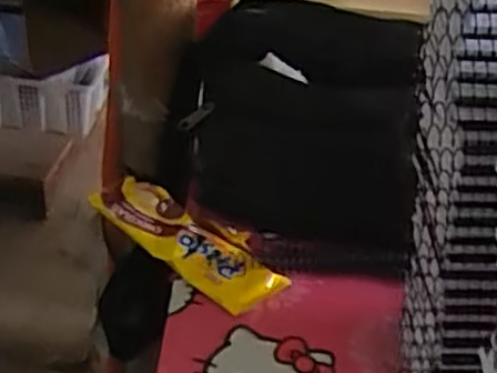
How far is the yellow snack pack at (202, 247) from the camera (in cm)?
59.2
